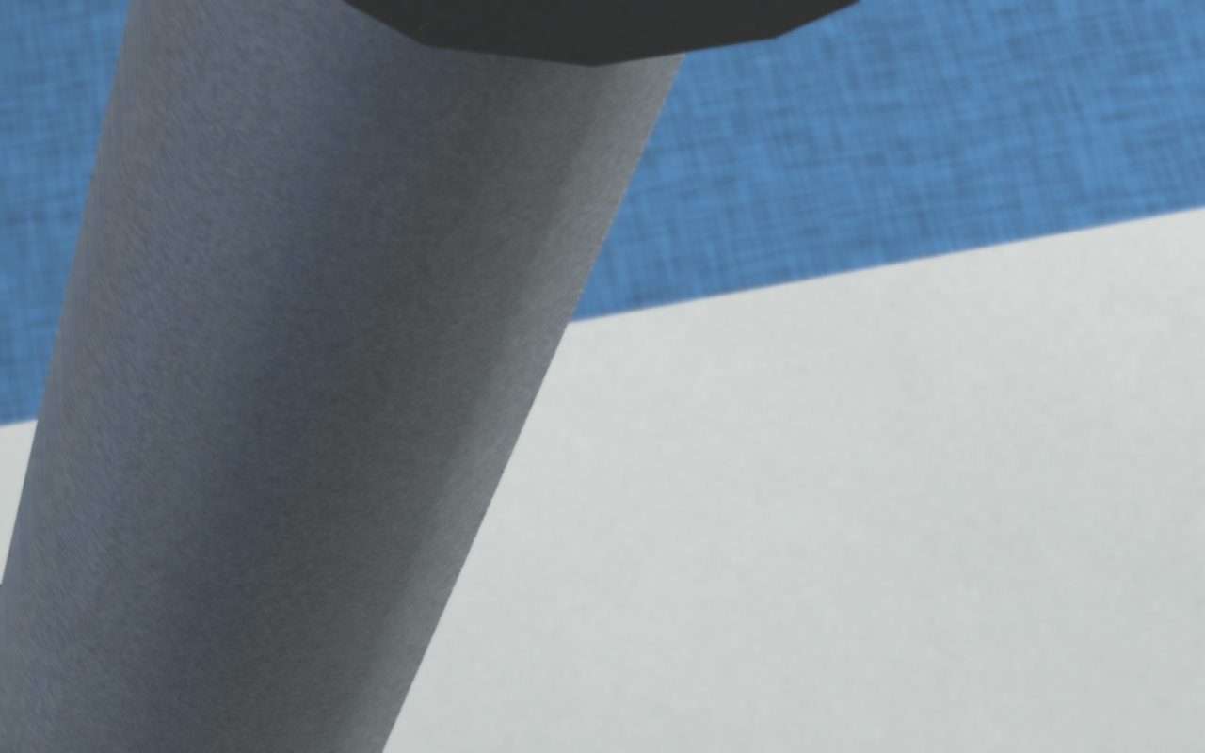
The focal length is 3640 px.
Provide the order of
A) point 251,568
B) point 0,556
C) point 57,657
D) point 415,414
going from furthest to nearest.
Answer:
point 0,556, point 57,657, point 251,568, point 415,414

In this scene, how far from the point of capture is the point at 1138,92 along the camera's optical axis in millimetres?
2085

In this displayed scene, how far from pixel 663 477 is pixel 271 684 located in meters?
0.36

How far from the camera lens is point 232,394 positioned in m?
0.48

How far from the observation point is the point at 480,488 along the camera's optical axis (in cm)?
52.3

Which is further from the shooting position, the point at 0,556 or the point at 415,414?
the point at 0,556

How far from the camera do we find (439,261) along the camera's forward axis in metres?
0.45

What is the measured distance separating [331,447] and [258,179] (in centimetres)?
5.4

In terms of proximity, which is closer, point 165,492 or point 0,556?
point 165,492

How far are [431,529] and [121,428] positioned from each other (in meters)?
0.05

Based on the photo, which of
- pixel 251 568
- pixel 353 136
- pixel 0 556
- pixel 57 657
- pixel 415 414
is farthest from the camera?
pixel 0 556

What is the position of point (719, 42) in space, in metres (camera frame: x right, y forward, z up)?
(0.013, 0.398, 0.037)

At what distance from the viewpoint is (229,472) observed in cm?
49.7

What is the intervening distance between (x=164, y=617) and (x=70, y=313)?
48 millimetres

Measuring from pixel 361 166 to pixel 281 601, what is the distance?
0.11 meters

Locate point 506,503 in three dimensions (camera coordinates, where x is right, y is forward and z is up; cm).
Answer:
(-2.4, 89.6, -3.1)

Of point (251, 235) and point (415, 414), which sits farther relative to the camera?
point (415, 414)

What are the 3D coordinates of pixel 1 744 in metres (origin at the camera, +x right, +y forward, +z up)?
(-0.100, 0.604, -0.061)

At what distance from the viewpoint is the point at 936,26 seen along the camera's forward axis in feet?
6.92

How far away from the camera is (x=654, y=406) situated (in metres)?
0.91

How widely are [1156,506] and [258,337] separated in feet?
1.52

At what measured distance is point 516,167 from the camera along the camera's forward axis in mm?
440

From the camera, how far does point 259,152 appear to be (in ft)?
1.46
